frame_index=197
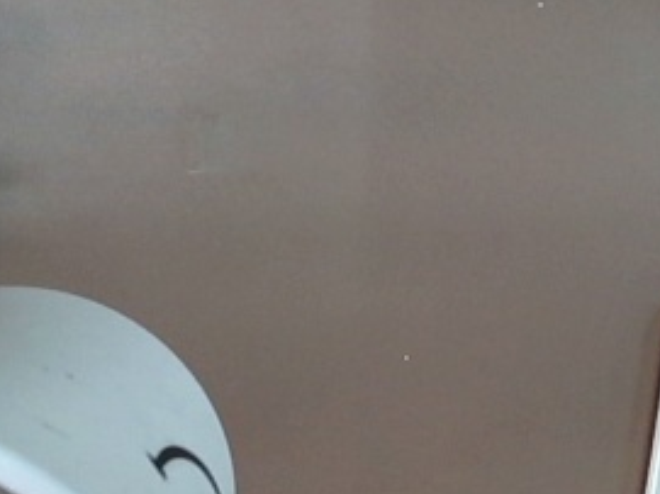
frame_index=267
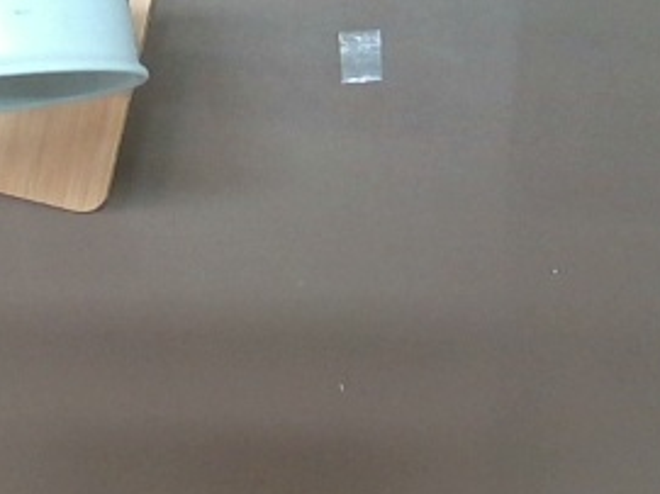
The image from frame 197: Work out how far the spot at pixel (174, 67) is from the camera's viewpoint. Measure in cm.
about 49.0 centimeters

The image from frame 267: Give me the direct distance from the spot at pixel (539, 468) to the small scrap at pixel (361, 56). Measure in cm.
about 27.4 centimeters

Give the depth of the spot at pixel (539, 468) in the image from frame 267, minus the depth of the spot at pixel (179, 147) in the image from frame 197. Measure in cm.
9.3 centimeters

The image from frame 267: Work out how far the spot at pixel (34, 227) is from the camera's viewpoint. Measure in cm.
about 55.4 centimeters

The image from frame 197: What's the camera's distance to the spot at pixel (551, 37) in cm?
about 56.8 centimeters

